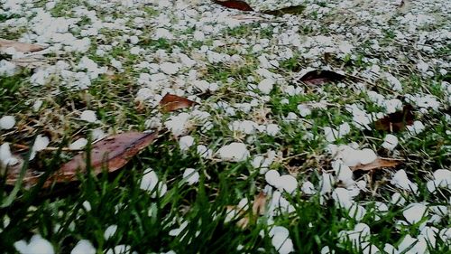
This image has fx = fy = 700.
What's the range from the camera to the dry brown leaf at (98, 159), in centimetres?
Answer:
roughly 44.8 cm
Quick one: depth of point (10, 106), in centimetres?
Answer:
roughly 51.8 cm
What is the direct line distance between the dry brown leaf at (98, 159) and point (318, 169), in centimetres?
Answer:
roughly 14.8 cm
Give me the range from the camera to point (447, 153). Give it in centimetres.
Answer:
roughly 50.2 cm
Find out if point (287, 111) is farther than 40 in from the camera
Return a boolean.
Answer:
false
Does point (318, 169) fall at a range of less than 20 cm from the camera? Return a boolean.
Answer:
false
